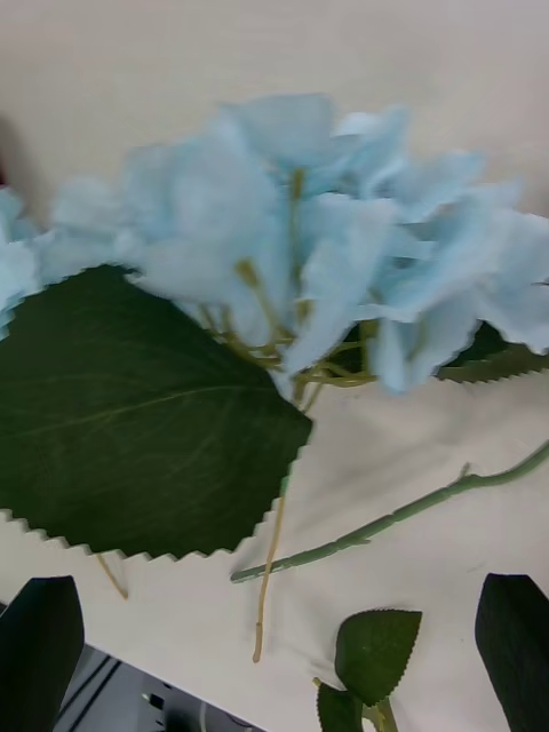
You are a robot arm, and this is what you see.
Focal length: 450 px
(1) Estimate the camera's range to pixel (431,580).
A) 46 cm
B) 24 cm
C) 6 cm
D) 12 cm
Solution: B
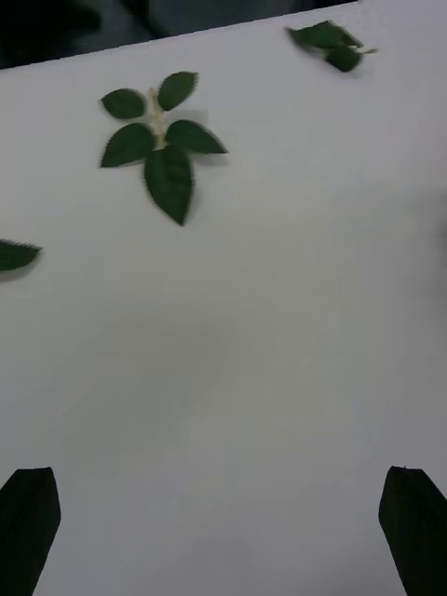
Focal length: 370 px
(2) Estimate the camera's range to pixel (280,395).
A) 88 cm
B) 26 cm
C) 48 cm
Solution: B
